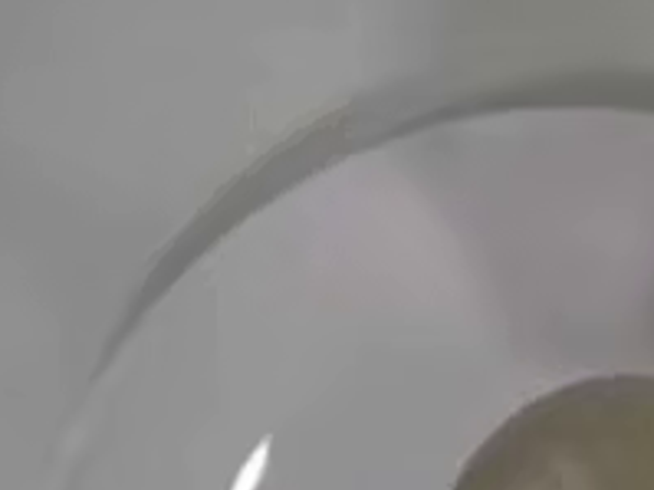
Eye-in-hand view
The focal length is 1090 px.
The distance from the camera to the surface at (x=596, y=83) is 33.4cm.
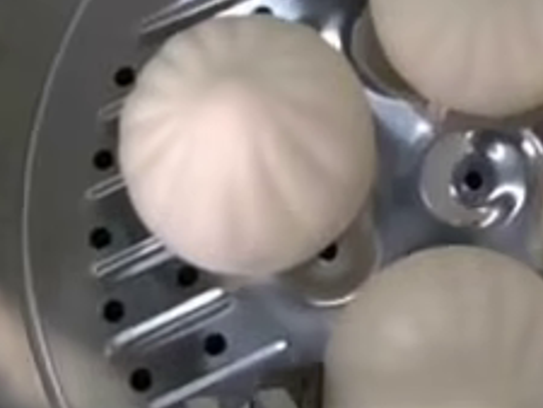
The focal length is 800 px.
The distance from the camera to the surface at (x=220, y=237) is 22.5cm.
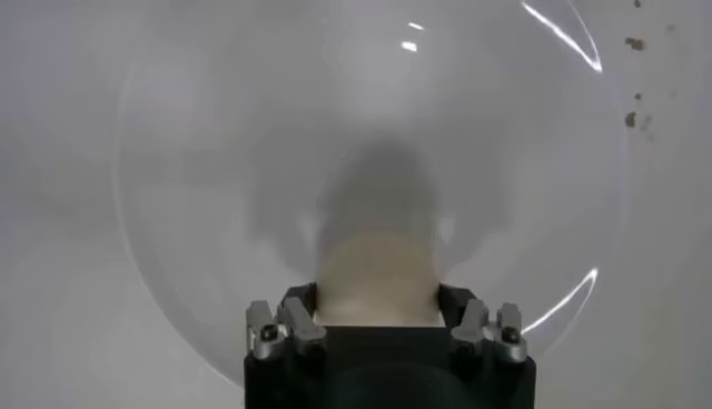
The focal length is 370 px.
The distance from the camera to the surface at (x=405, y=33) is 24.2cm.
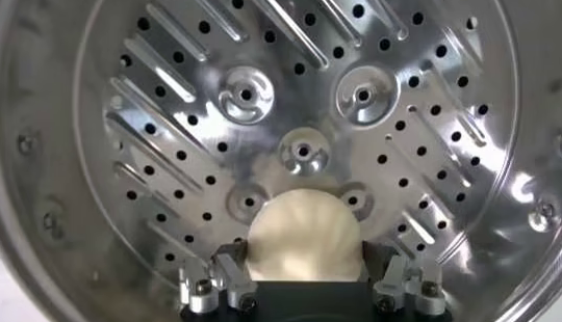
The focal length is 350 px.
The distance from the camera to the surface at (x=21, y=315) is 39.9cm.
